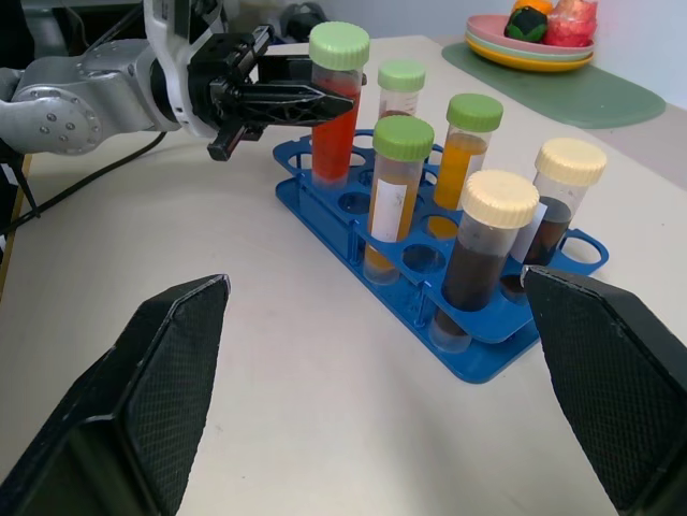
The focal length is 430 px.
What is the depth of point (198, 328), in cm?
8.0
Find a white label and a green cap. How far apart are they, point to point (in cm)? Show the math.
White label: pixel (390, 198), depth ≈ 25.8 cm
Green cap: pixel (339, 45), depth ≈ 25.4 cm
Offset in the image plane ≈ 9.6 cm
Depth offset = 25.8 - 25.4 = 0.4 cm
Total distance = √(offset in the image plane² + depth offset²) = √(9.6² + 0.4²) = 9.6 cm
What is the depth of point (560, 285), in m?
0.09
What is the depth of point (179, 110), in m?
0.28
